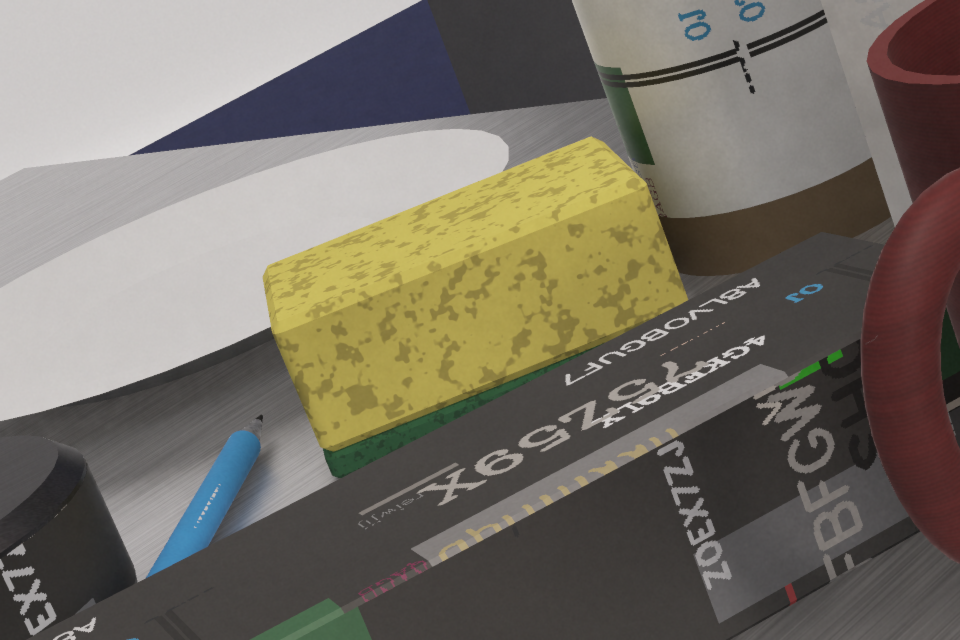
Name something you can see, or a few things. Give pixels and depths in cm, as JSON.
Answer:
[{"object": "plate", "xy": [207, 269], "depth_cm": 69.6}]

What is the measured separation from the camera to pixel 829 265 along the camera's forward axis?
38.9 centimetres

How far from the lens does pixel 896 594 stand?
0.348 meters

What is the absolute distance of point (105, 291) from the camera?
712 mm

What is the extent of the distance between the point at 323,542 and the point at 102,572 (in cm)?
10.4

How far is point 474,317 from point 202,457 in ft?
0.300

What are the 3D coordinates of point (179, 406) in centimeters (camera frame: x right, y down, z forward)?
(-7.8, 2.2, 58.3)

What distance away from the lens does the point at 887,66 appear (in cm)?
31.8

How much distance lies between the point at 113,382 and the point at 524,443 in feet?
0.783

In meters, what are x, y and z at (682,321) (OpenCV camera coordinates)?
(0.035, 0.000, 0.390)

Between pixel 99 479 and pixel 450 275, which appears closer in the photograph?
pixel 450 275

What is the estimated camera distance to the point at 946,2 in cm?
34.5

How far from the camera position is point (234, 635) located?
332 millimetres

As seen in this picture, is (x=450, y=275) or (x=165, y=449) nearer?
(x=450, y=275)

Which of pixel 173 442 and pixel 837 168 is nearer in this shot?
pixel 837 168

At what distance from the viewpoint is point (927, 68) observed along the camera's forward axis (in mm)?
342

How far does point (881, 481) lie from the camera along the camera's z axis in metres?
0.359

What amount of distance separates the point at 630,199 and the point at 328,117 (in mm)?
4382
